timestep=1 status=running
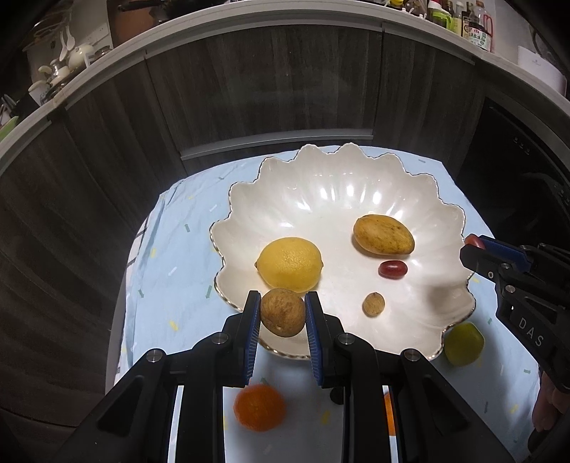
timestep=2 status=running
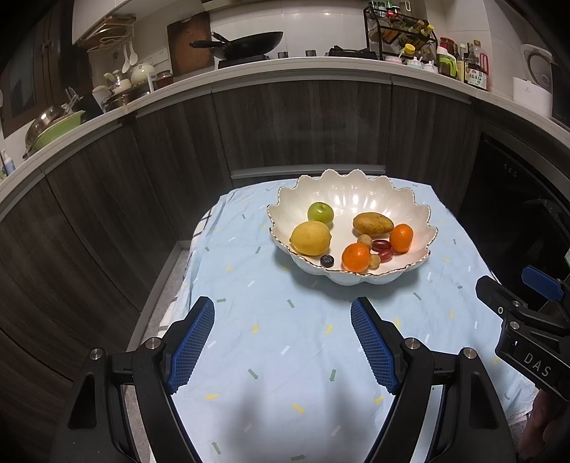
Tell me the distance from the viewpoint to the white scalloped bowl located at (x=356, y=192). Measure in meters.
0.433 metres
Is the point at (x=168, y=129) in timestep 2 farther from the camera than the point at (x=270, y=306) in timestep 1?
yes
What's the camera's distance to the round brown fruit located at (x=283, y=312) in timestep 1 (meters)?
0.110 metres
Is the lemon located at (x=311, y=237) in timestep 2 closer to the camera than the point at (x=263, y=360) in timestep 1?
no
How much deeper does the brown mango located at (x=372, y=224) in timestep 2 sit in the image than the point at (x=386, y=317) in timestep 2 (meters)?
0.087 metres
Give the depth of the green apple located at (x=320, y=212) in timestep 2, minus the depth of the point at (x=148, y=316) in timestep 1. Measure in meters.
0.158 metres
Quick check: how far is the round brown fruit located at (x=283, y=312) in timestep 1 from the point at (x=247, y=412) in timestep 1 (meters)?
0.108 metres
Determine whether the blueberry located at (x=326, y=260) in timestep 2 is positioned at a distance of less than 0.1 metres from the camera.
no
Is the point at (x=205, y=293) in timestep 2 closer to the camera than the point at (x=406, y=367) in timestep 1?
no
